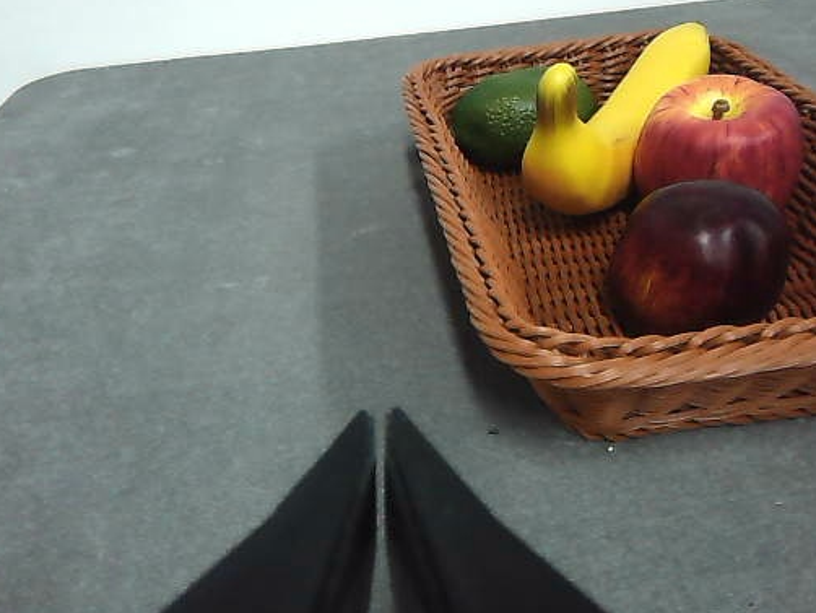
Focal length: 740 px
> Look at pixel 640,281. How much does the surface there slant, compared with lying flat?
81°
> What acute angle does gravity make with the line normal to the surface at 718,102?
12°
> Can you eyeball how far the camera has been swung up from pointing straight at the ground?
53°
